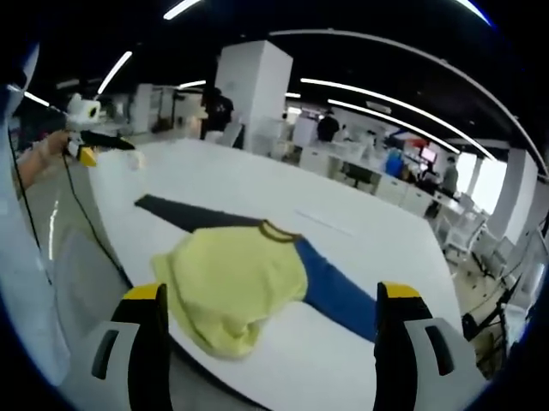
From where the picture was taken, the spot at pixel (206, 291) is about 0.30 meters away.
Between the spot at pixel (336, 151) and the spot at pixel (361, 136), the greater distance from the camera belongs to the spot at pixel (361, 136).
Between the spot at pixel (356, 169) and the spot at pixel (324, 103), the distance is 3.90 meters.
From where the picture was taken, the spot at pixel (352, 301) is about 0.34 meters away.
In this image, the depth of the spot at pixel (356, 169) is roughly 3.10 meters.
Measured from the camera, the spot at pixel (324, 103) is 5.57 meters away.
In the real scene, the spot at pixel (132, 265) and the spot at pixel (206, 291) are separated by 0.20 meters, point to point.
